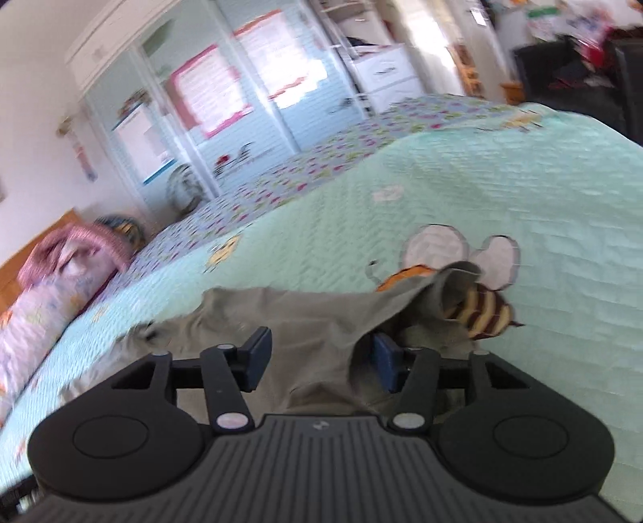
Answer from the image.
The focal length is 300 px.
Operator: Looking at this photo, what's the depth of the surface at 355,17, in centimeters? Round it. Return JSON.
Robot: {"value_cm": 186}
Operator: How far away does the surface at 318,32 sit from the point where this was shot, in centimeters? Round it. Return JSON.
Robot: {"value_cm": 162}
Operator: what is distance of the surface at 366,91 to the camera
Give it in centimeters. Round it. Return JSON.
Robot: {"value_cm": 178}
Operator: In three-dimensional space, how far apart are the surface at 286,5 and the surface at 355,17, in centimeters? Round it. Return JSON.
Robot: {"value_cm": 67}
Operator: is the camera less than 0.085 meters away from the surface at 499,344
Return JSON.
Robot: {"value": false}
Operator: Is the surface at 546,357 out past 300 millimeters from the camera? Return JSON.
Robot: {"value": false}
